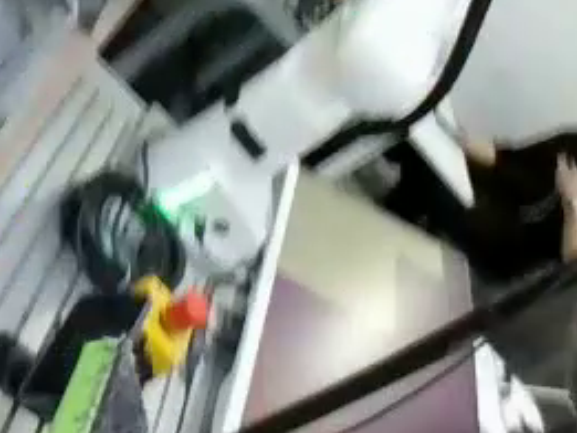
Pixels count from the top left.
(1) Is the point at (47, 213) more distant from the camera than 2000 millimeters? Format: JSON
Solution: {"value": false}
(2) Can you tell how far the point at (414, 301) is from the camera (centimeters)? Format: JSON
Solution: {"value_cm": 117.5}
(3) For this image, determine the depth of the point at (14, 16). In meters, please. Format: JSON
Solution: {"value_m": 0.643}
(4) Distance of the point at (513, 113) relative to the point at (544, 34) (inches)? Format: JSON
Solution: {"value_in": 16.2}
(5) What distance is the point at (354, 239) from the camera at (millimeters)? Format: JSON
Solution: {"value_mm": 1198}
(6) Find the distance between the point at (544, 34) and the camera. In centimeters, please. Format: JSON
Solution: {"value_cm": 343.5}
